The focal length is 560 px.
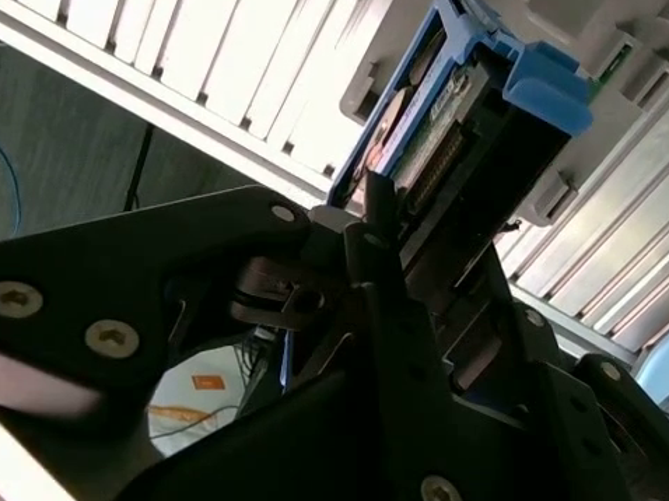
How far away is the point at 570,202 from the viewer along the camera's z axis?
432 millimetres

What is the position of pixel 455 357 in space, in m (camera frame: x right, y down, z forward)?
(0.029, 0.026, 0.132)

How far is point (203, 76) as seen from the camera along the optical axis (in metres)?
0.46

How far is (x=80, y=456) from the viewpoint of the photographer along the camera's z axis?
6.9 centimetres

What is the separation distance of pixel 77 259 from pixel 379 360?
0.05 m

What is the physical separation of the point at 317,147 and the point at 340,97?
0.05 m

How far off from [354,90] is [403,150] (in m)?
0.28

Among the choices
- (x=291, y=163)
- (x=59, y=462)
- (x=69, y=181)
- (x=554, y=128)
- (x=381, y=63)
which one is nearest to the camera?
(x=59, y=462)

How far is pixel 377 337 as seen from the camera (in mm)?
87

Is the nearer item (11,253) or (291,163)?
(11,253)

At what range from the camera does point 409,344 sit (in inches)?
3.50

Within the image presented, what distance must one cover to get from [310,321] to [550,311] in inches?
17.98

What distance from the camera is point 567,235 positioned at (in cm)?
47.7

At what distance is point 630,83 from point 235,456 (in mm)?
433

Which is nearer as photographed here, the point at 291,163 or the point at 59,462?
the point at 59,462

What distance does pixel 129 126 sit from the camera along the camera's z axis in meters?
1.38

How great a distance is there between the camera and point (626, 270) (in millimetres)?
486

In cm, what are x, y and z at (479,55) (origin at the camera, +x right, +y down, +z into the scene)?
(3.8, -5.1, 14.3)

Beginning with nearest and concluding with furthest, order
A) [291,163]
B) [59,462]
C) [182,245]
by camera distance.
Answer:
[59,462] → [182,245] → [291,163]

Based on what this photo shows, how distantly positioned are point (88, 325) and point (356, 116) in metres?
0.39

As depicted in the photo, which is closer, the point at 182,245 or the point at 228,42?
the point at 182,245

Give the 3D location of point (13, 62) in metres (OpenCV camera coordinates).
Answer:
(-0.737, -0.432, 1.347)

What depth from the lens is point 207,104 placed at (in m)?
0.47
